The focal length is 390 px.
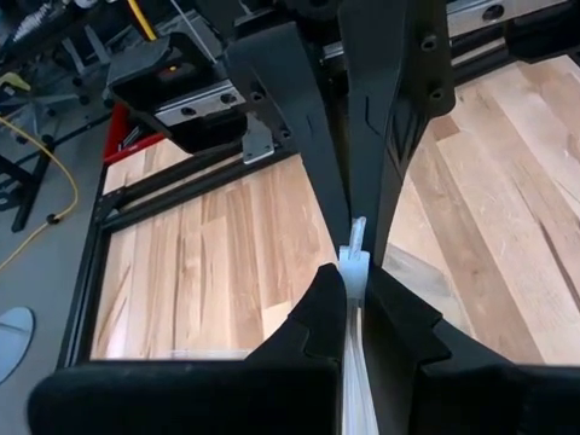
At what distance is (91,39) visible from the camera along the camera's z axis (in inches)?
95.86

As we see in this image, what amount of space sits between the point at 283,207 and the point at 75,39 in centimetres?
259.0

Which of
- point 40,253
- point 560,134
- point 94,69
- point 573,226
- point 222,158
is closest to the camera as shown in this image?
point 573,226

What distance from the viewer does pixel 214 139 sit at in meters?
0.198

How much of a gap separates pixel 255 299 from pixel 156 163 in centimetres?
37.9

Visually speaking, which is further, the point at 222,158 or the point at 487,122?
the point at 222,158

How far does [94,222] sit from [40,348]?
1662mm

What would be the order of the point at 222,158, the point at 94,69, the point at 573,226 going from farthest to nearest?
the point at 94,69 > the point at 222,158 > the point at 573,226

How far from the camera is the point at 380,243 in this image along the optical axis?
0.384ft

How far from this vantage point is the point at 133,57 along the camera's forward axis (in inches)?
6.43

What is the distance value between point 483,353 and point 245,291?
458 millimetres

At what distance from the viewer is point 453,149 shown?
47.5cm

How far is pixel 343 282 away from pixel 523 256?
14.00 inches

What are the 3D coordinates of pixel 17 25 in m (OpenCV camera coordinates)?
(-1.229, -0.865, 1.821)

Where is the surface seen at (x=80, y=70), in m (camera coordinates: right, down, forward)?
(-1.412, -0.991, 2.700)

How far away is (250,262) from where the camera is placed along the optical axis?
52.3 cm

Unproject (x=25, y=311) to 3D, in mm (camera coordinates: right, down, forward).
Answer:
(-1417, 504, 2149)

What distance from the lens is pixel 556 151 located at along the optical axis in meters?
0.415

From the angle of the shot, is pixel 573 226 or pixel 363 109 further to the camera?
pixel 573 226

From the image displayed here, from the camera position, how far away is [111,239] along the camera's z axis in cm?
68.1

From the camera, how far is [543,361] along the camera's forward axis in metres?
0.324
